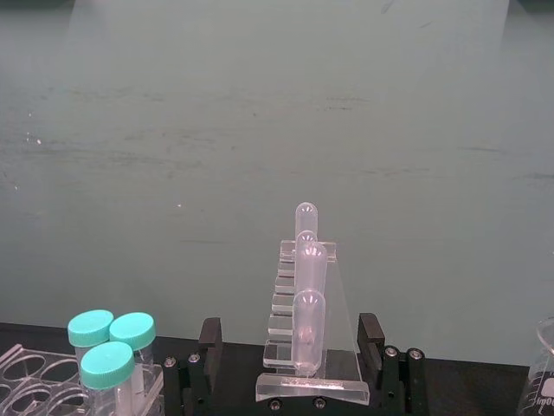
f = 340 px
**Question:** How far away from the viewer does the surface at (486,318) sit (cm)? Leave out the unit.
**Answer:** 79.3

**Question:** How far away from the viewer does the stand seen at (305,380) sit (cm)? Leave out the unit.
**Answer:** 13.5

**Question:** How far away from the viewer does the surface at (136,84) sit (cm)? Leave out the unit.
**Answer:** 70.0

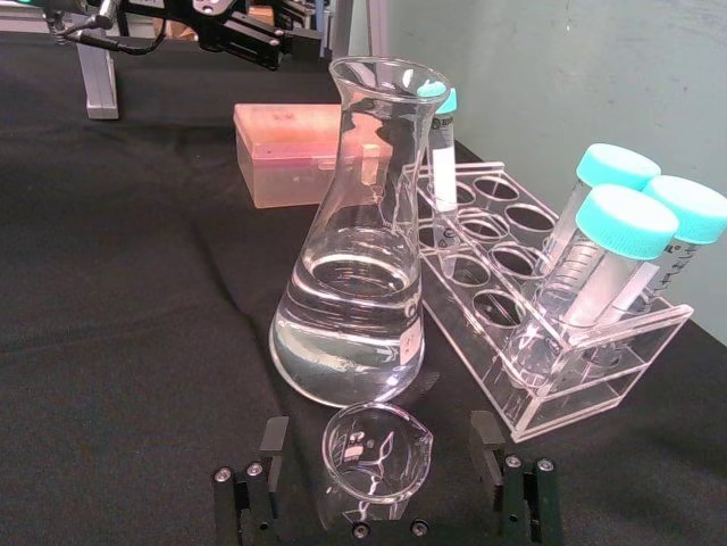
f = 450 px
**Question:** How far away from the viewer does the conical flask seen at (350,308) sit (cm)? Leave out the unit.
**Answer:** 20.1

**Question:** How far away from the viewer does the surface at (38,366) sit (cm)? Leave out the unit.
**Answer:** 22.0

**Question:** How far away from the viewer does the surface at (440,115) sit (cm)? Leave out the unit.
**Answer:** 25.0

